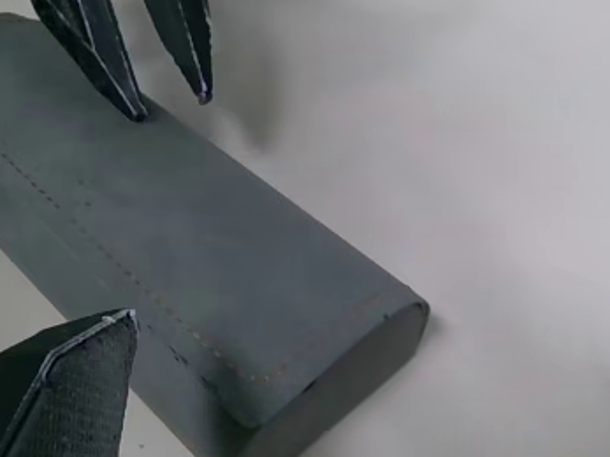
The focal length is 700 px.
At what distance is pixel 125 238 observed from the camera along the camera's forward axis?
0.159m

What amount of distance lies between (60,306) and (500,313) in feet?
0.362

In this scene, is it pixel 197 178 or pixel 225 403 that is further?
pixel 197 178

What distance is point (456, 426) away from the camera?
6.18 inches

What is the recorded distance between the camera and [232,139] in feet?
0.741

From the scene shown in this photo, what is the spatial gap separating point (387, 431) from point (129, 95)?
0.352 feet

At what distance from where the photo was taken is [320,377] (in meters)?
0.137

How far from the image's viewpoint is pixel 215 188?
17.3 centimetres

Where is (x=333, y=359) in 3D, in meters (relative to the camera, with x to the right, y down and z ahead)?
(0.006, 0.027, 0.139)

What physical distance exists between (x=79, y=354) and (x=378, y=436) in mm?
93

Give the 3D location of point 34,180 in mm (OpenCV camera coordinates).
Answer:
(-66, -12, 172)

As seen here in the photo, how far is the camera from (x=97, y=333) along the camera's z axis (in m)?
0.086

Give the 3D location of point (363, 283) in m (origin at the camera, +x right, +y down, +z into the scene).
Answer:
(0.013, 0.012, 0.154)

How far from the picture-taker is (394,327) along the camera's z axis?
154 mm

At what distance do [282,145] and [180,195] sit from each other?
0.062 m

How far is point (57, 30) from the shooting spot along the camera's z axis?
0.188m

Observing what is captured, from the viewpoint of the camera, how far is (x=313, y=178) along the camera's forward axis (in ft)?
0.706

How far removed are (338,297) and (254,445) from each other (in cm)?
3.7

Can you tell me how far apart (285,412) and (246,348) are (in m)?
0.015
